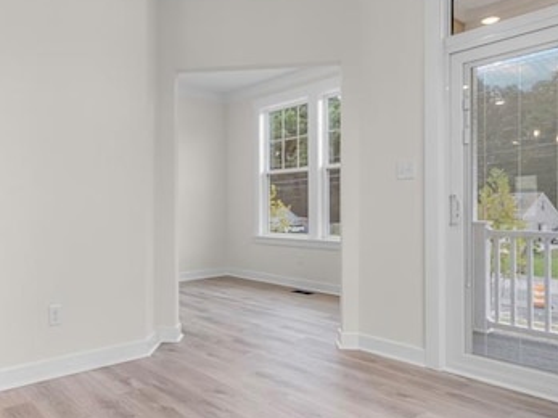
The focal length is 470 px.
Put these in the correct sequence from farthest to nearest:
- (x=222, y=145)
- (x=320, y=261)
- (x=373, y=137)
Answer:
(x=222, y=145) > (x=320, y=261) > (x=373, y=137)

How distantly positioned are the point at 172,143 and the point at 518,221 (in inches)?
93.9

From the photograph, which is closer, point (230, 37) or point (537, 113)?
point (537, 113)

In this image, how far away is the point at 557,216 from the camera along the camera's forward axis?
8.90ft

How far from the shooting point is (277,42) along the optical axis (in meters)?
3.57

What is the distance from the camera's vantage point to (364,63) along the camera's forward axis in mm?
3438

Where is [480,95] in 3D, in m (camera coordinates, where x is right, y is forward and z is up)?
(1.21, 3.01, 0.69)

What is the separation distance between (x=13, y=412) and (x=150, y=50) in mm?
2475

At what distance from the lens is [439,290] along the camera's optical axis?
3.06 metres

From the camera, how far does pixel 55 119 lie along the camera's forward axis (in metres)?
2.75

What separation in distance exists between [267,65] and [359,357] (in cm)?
224

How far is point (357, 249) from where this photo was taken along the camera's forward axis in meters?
3.48

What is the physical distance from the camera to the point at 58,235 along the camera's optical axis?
109 inches

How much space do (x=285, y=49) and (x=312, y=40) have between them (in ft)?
0.68

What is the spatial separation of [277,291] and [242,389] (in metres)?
3.10

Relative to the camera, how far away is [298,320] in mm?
4287

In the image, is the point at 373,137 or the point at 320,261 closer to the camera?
the point at 373,137

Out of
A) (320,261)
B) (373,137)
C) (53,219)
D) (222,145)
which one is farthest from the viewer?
(222,145)

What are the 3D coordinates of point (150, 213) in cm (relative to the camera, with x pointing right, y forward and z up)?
(-94, 329, -3)

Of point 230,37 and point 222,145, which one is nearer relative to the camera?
point 230,37

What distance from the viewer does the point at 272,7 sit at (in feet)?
11.7

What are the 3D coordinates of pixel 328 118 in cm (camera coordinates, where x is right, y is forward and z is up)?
(59, 598, 114)

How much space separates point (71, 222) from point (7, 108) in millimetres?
767
